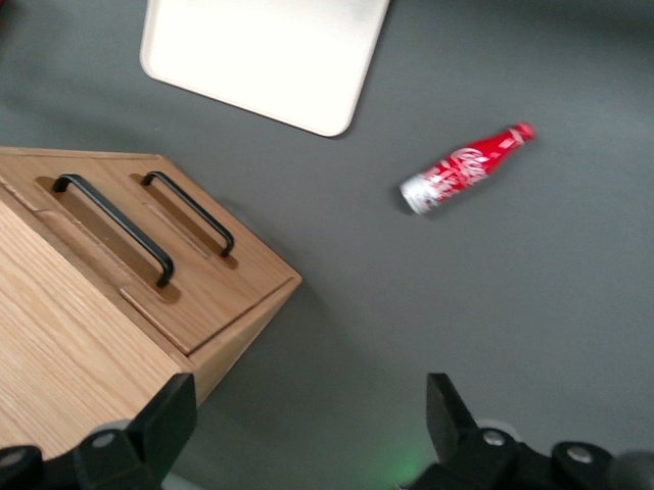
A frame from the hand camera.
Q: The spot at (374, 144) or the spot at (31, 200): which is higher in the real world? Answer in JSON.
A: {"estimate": "spot at (31, 200)"}
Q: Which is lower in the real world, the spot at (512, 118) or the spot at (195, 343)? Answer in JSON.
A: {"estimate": "spot at (512, 118)"}
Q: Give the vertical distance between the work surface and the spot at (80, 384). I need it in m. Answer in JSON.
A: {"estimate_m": 0.341}
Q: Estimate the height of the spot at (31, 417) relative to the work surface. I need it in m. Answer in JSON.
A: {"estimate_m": 0.342}
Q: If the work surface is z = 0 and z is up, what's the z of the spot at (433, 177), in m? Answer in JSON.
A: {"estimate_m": 0.027}
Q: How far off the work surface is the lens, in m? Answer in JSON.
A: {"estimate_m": 0.613}
